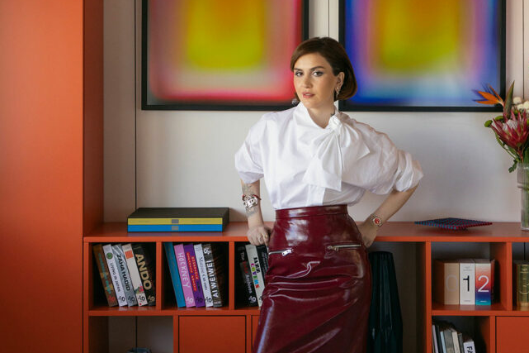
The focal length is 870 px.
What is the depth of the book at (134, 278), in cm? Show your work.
Edges: (125, 243), (143, 306)
Real span ≈ 27.0 cm
Apparent span = √((143 - 125)² + (306 - 243)²) = 66 px
Distance = focal length × real span / apparent span = 870 × 27.0 / 66 = 355.9 cm
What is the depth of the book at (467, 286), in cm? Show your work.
Edges: (467, 261), (467, 306)
Real span ≈ 18.7 cm
Apparent span = 306 - 261 = 45 px
Distance = focal length × real span / apparent span = 870 × 18.7 / 45 = 361.5 cm
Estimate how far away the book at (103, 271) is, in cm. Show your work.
Edges: (95, 243), (113, 307)
Real span ≈ 27.3 cm
Apparent span = √((113 - 95)² + (307 - 243)²) = 66 px
Distance = focal length × real span / apparent span = 870 × 27.3 / 66 = 359.9 cm
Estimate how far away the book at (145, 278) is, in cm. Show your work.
Edges: (138, 242), (154, 306)
Real span ≈ 27.1 cm
Apparent span = √((154 - 138)² + (306 - 242)²) = 66 px
Distance = focal length × real span / apparent span = 870 × 27.1 / 66 = 357.2 cm
